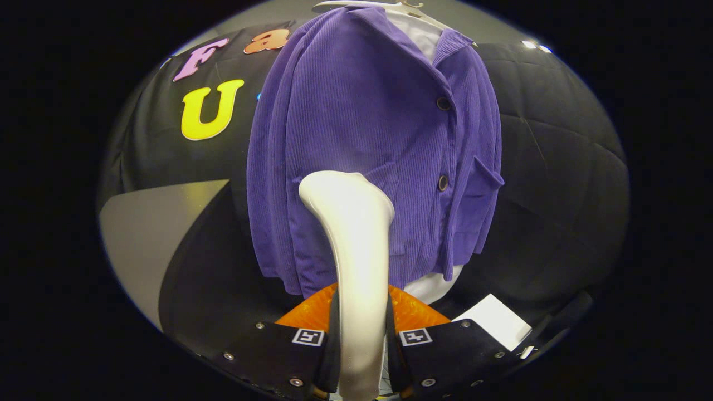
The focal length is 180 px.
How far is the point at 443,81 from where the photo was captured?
0.153 meters

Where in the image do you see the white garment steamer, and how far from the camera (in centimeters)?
[353,245], 12.3 centimeters

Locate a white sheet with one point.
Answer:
(498, 320)

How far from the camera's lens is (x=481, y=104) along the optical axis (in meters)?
0.204

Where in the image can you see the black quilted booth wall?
(551,167)

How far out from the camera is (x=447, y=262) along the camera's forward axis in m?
0.251

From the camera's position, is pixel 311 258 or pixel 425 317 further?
pixel 311 258

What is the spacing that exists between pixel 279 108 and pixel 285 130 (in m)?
0.033

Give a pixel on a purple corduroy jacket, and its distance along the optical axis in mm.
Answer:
[367,128], 189 mm

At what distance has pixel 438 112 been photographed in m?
0.192

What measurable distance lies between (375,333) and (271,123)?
24.3 cm

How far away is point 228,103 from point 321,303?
85.7cm

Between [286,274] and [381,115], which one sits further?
[286,274]

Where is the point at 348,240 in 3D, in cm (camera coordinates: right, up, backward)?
(-0.9, -2.6, -12.4)

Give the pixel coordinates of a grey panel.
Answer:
(150,223)

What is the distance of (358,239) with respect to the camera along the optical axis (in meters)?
0.124

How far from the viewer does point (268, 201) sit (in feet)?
0.686

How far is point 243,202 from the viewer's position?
26.63 inches

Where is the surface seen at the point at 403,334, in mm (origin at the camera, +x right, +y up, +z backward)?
(20, -68, -64)

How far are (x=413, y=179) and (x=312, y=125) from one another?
0.465 ft

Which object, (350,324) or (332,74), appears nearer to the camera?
(350,324)

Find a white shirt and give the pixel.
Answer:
(418,33)

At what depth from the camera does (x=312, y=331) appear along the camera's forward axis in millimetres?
66
